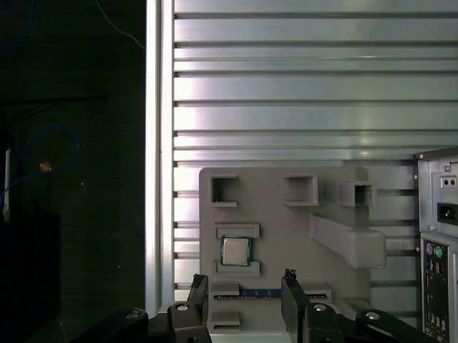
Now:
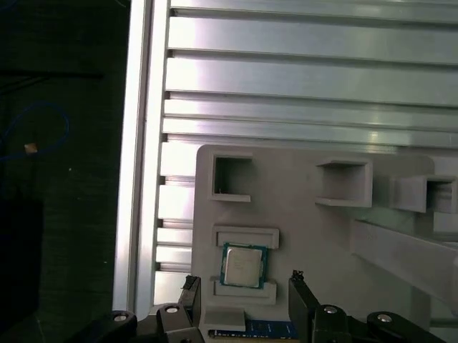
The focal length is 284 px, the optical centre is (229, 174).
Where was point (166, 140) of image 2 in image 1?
[176, 165]
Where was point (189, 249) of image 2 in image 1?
[198, 242]
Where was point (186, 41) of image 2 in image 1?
[187, 94]
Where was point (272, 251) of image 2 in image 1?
[255, 240]
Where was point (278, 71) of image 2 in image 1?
[254, 112]
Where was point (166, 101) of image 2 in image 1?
[175, 138]
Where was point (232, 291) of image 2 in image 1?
[229, 269]
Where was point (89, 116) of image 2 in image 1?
[97, 135]
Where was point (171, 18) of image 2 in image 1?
[175, 79]
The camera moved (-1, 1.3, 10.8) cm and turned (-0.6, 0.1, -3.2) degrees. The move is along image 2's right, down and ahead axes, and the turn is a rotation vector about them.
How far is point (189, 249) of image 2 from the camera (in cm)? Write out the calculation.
Match in image 1: (198, 242)
Lens distortion: small
Corrected for the turn = (198, 242) rotated by (0.6, -0.1, 3.2) degrees = (194, 237)
Parallax in y = 237 - 249 = -12 px
Pixels from centre = 237 - 174 = 63 px
Depth = (focal length * move down - pixels from centre * move ahead) / parallax = (284 * 1.3 - 63 * 10.8) / (-12) = (369.2 - 680.4) / (-12) = -311.2 / (-12) = 25.9 cm
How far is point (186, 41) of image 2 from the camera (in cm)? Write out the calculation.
Match in image 1: (187, 94)
Lens distortion: small
Corrected for the turn = (187, 94) rotated by (0.6, -0.1, 3.2) degrees = (191, 89)
Parallax in y = 89 - 41 = 48 px
Pixels from centre = 89 - 174 = -85 px
Depth = (focal length * move down - pixels from centre * move ahead) / parallax = (284 * 1.3 - (-85) * 10.8) / 48 = (369.2 - (-918)) / 48 = 1287.2 / 48 = 26.8 cm
